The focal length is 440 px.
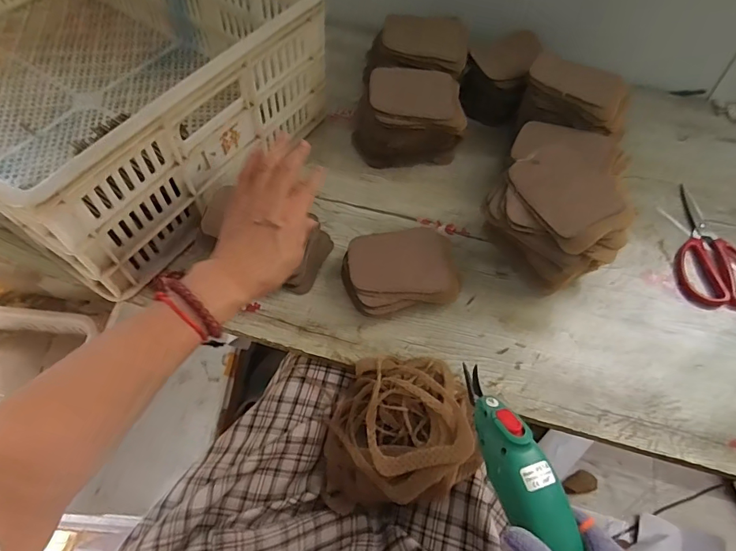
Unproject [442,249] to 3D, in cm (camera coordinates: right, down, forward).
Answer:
(8.6, -3.0, 51.1)

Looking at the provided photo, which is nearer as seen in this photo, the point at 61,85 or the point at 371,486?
the point at 371,486

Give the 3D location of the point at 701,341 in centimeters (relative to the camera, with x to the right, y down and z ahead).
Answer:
(39.4, 7.8, 51.9)

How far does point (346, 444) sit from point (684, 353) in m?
0.40

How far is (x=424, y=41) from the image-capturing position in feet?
2.08

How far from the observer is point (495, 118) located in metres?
0.69

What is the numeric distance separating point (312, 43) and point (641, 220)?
19.87 inches

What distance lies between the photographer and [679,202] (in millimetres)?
624

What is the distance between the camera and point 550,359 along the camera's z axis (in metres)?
0.50

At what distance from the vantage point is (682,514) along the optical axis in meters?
0.91

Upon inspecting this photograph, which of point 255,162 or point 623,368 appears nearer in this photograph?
point 255,162

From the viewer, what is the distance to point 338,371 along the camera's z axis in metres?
0.49

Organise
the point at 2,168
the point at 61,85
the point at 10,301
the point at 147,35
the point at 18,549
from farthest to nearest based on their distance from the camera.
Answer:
the point at 10,301, the point at 147,35, the point at 61,85, the point at 2,168, the point at 18,549

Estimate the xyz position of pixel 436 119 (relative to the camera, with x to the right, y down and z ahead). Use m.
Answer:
(0.088, -0.202, 0.569)

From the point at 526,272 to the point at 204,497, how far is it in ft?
1.42

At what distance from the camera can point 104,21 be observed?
0.79 metres

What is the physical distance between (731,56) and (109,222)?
0.92 metres

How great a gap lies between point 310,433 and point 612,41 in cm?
82.0

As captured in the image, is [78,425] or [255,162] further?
[255,162]

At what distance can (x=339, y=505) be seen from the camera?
0.45 meters

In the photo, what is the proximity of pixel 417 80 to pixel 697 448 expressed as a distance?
541 millimetres

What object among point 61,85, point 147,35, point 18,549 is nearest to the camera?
point 18,549

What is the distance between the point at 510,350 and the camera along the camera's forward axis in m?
0.50
